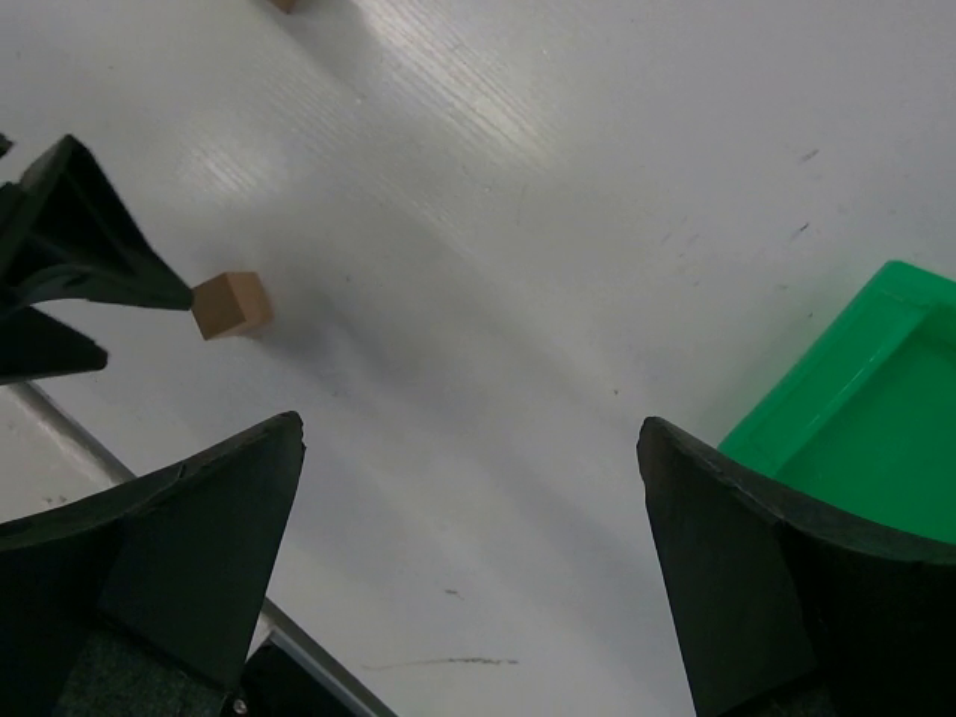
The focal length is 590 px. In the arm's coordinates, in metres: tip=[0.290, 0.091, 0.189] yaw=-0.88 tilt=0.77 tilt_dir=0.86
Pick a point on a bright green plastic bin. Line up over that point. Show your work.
Bright green plastic bin: pixel (855, 429)
Where the gripper would land: (538, 351)
Error right in the image ≈ 0.164 m
Error up in the image ≈ -0.037 m
Image right, in the arm's axes = (cos(yaw), sin(yaw)) = (cos(-0.88), sin(-0.88)) = (0.637, -0.771)
Image up, in the arm's axes = (-sin(yaw), cos(yaw)) = (0.771, 0.637)
Move = error right · image right + error up · image up = 0.164 · (0.637, -0.771) + (-0.037) · (0.771, 0.637) = (0.076, -0.150) m
New position = tip + move = (0.290, 0.091) + (0.076, -0.150) = (0.366, -0.059) m
Length of the move = √(0.076² + (-0.150)²) = 0.168 m
Lined up before the move (within 0.02 m)? 0.168 ≥ 0.02, so no
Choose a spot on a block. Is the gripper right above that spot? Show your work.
Block: pixel (230, 302)
Where the gripper would land: (538, 351)
Error right in the image ≈ -0.165 m
Error up in the image ≈ 0.028 m
Image right, in the arm's axes = (cos(yaw), sin(yaw)) = (cos(-0.88), sin(-0.88)) = (0.637, -0.771)
Image up, in the arm's axes = (-sin(yaw), cos(yaw)) = (0.771, 0.637)
Move = error right · image right + error up · image up = -0.165 · (0.637, -0.771) + 0.028 · (0.771, 0.637) = (-0.084, 0.145) m
New position = tip + move = (0.290, 0.091) + (-0.084, 0.145) = (0.206, 0.236) m
Length of the move = √((-0.084)² + 0.145²) = 0.168 m
Lined up (within 0.02 m)? 0.168 ≥ 0.02, so no
